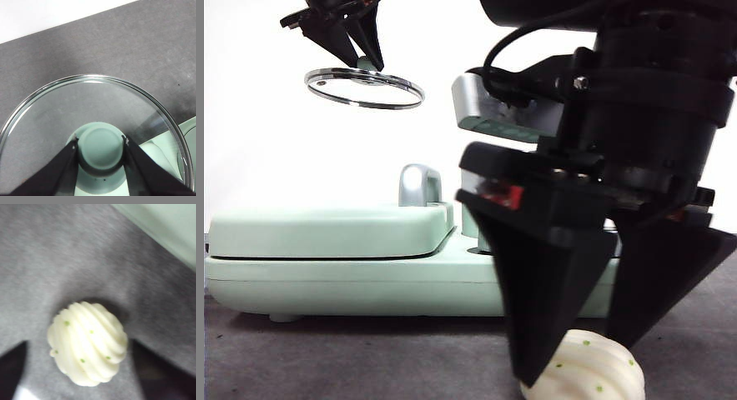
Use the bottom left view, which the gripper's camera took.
jaw alignment to the twisted bun located at column 87, row 342 (mm; positive means right and down) = (4, -7)
